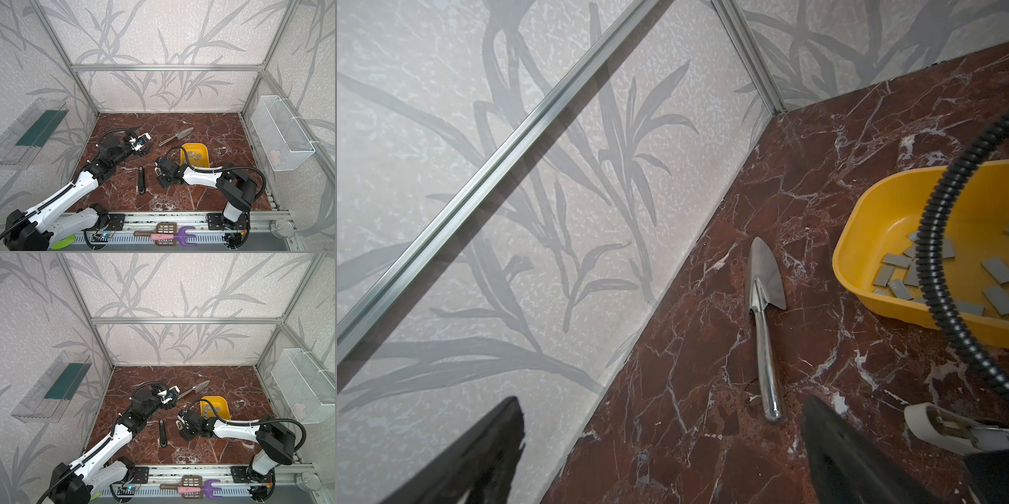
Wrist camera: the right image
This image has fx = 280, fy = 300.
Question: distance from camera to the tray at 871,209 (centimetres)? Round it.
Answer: 37

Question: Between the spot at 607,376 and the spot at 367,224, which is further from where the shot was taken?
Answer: spot at 607,376

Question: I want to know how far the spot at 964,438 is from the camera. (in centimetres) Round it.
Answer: 22

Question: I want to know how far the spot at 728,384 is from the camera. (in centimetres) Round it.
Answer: 40

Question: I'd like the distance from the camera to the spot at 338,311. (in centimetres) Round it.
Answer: 36

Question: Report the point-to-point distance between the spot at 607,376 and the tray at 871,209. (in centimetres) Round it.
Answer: 54

